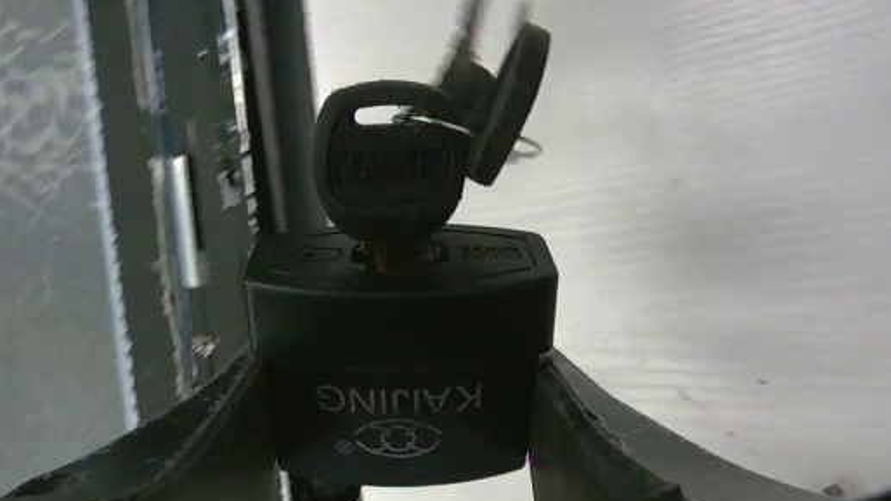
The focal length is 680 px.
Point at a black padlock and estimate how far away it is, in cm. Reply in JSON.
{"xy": [401, 371], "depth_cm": 12.1}
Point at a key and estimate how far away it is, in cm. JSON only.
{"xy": [389, 179], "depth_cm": 11.5}
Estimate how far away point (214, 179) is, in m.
0.346
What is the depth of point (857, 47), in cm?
19.4
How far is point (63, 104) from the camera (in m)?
0.408
